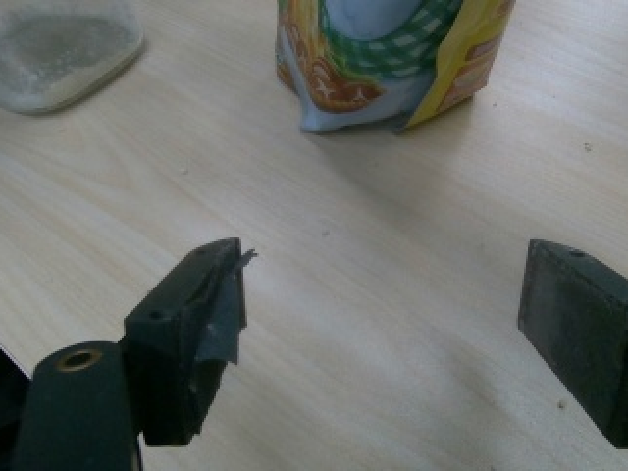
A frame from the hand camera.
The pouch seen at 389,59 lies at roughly 0.13 m from the camera.
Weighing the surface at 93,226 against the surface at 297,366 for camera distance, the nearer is the surface at 297,366.
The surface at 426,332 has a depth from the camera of 0.13 m.
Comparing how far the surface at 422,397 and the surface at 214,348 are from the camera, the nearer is the surface at 214,348.
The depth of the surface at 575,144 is 0.16 m.
